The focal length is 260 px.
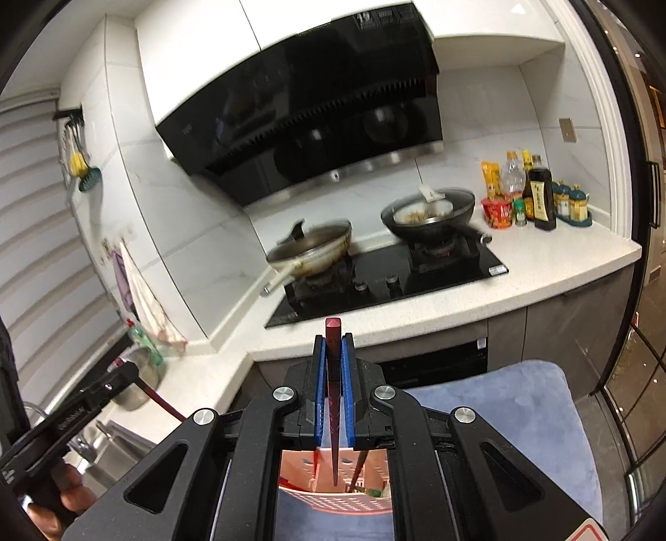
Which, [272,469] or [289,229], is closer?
[272,469]

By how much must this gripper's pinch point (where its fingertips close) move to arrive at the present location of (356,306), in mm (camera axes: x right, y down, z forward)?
(61, 39, 599)

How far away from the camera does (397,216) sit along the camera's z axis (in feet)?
2.790

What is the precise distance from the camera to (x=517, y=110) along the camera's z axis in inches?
28.30

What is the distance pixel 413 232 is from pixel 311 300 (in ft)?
1.302

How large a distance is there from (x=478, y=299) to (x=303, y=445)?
23.83 inches

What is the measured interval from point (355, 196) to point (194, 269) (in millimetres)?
695

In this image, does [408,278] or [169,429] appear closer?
[169,429]

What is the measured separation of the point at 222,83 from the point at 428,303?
2.782ft

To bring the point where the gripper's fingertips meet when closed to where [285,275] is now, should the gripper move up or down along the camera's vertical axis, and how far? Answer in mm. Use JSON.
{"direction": "up", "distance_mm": 49}

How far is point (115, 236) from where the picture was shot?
0.634 meters

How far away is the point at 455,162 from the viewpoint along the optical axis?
90.0 centimetres

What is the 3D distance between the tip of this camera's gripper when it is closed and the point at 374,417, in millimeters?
60

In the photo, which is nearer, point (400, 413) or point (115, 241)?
point (400, 413)

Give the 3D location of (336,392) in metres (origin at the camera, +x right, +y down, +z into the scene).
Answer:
(0.001, 0.057, 0.121)

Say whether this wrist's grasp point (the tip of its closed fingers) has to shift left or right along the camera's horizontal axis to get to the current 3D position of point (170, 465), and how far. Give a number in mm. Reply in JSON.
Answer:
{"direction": "left", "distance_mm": 46}

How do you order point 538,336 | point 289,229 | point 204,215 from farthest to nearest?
point 289,229 → point 204,215 → point 538,336

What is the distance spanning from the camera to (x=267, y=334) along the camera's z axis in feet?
2.525

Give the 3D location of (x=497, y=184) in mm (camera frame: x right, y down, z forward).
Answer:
(676, -398, 863)

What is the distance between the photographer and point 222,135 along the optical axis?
2.213ft

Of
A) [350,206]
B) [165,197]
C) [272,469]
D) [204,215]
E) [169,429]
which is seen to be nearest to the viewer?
[272,469]

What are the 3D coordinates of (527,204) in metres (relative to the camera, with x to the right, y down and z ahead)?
(0.722, -0.284, 0.737)

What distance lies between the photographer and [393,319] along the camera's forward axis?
2.033ft

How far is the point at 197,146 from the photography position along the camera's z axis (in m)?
0.692

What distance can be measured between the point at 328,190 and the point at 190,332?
0.779 m

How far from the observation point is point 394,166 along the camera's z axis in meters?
0.958

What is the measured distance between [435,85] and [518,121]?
511 mm
